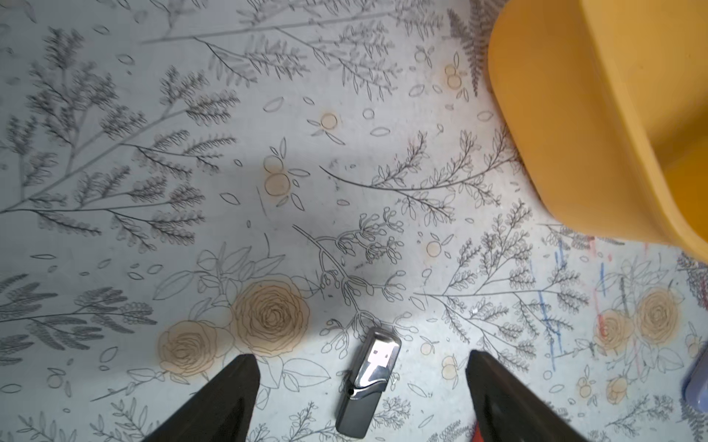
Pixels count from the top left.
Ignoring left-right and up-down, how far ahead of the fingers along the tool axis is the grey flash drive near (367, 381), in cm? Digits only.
2.0
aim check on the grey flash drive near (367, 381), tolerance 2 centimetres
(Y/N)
N
